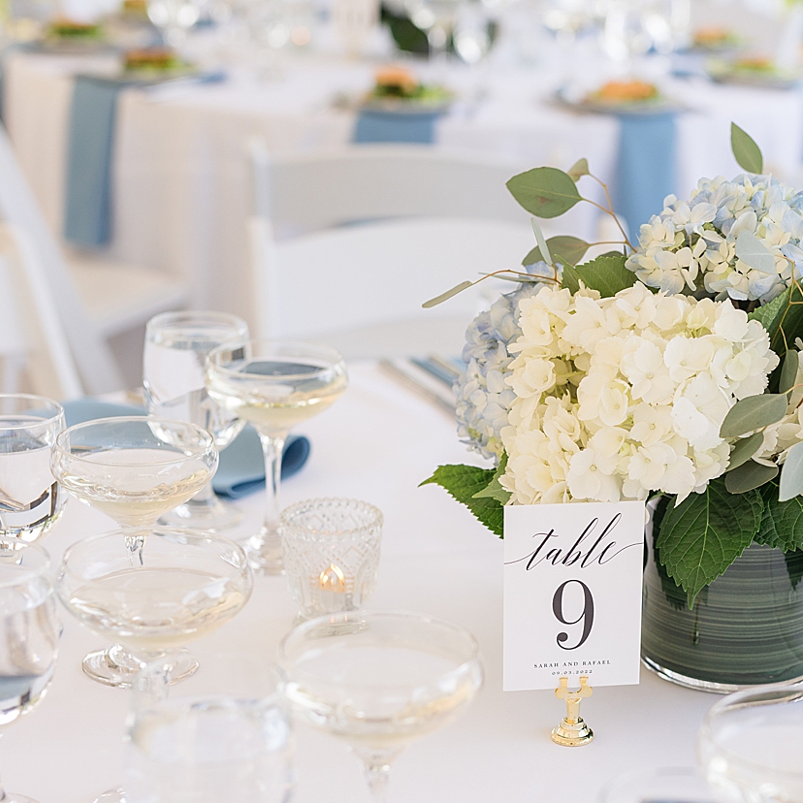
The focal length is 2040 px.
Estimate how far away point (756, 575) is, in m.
0.998
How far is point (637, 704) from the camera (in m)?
1.020
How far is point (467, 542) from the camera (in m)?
1.205
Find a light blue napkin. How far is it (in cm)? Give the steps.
Position in the image: (230, 462)
Endpoints: (61, 406), (297, 473)
Size in the image = sqrt((297 - 61)**2 + (473 - 406)**2) = 245 px
True size ~ 15.6 cm
Depth = focal length * true size / size in the image = 2040 * 15.6 / 245 = 129.9 cm
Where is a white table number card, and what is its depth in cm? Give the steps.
Position in the image: (573, 594)
Endpoints: (553, 690), (582, 501)
Size in the image = sqrt((582 - 553)**2 + (690 - 501)**2) = 191 px
True size ~ 9.0 cm
Depth = focal length * true size / size in the image = 2040 * 9.0 / 191 = 96.1 cm
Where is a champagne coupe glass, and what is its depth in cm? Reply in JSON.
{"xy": [378, 722], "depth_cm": 81.7}
